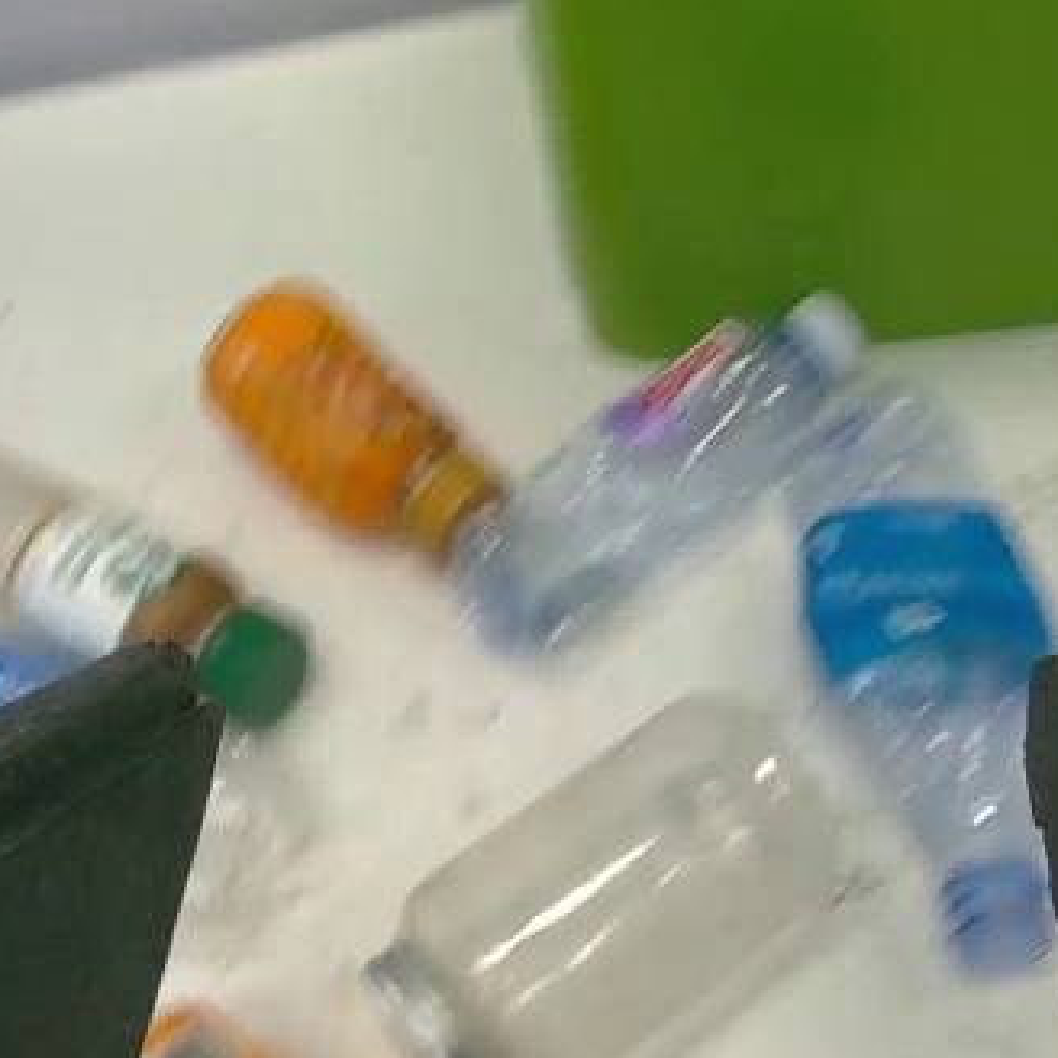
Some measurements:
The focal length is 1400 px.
To move the crushed orange bottle at pixel [337, 420] away from the middle of the image, do I slide it left or right? Answer: Left.
Suppose a camera move to centre the crushed orange bottle at pixel [337, 420] is too small. Which side of centre will the crushed orange bottle at pixel [337, 420] still be on, right or left? Answer: Left.
